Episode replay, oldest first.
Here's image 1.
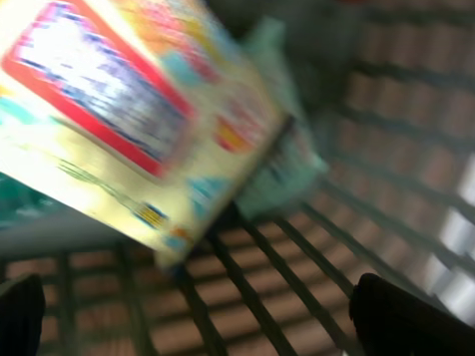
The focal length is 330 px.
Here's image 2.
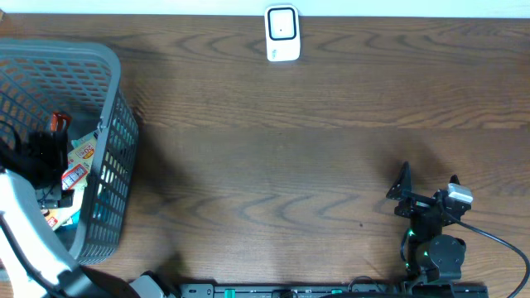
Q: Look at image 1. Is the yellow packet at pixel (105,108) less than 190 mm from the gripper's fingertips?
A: yes
